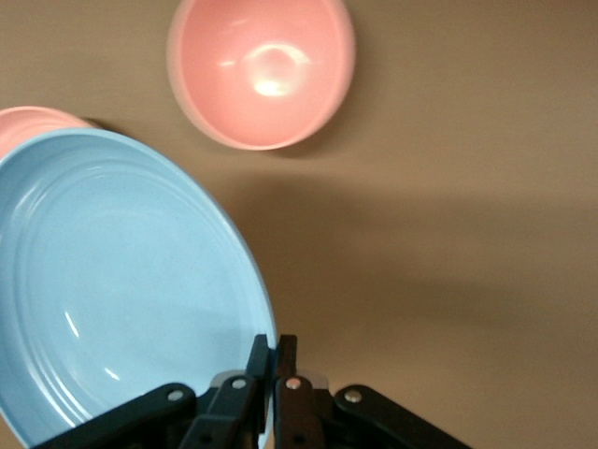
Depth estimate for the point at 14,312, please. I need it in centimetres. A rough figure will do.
16 cm.
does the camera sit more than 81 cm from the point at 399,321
No.
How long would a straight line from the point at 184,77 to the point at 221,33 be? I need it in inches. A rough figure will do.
2 in.
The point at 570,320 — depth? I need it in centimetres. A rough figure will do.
33 cm.
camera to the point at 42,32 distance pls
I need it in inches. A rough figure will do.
13 in.
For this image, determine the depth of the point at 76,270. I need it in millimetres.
155 mm.
